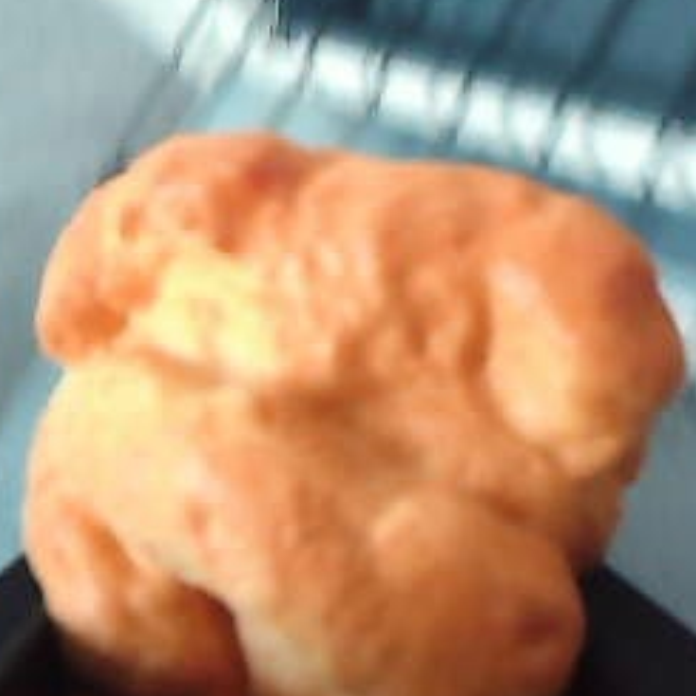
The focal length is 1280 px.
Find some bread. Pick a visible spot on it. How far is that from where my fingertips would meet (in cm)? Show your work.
Where the fingertips would meet: at (308, 556), depth ≈ 12.3 cm
Bread: at (342, 438), depth ≈ 8.9 cm
Ahead = object depth − fingertip depth = 8.9 − 12.3 = -3.4 cm
Right of the fingertips ≈ 0.2 cm
Down from the fingertips ≈ -1.6 cm
Distance = √(ahead² + right² + down²) = √((-3.4)² + 0.2² + (-1.6)²) = 3.8 cm
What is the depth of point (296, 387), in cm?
8.9
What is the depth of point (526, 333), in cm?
9.1
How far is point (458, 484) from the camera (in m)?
0.09
